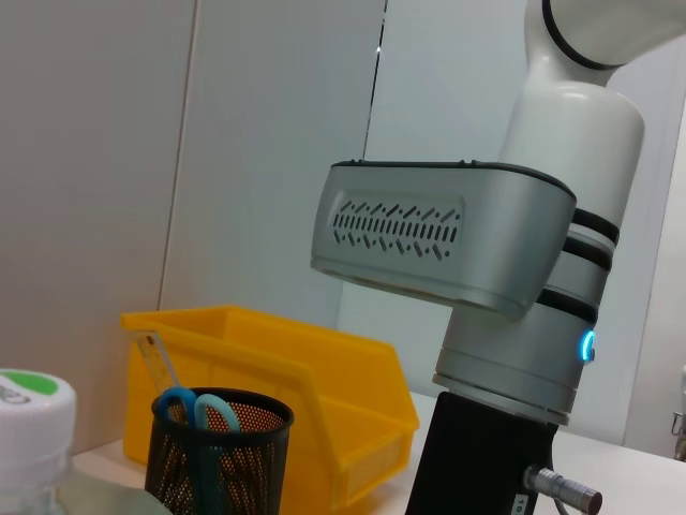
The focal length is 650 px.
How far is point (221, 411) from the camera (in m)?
0.353
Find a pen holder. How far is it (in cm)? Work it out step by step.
Location: (215, 471)
Edge pixels: (151, 447), (285, 459)
Apparent span = sqrt((285 - 151)^2 + (459 - 447)^2) = 135 px
Physical span: about 7.6 cm
Depth = focal length * physical span / apparent span = 650 * 7.6 / 135 = 36.6 cm
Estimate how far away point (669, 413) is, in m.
2.337
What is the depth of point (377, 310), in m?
0.942
